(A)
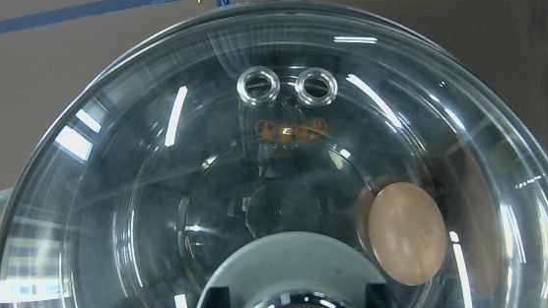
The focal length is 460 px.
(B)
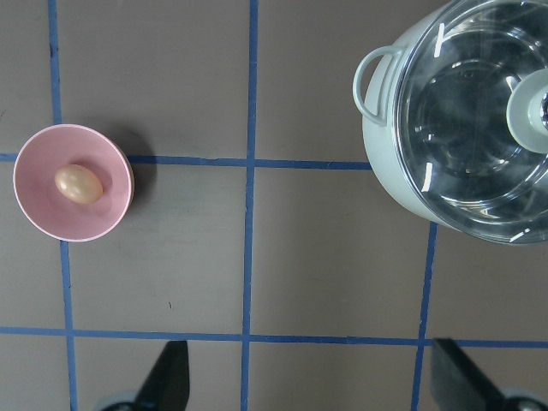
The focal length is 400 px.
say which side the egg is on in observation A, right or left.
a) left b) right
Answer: b) right
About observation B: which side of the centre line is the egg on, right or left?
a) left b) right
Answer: a) left
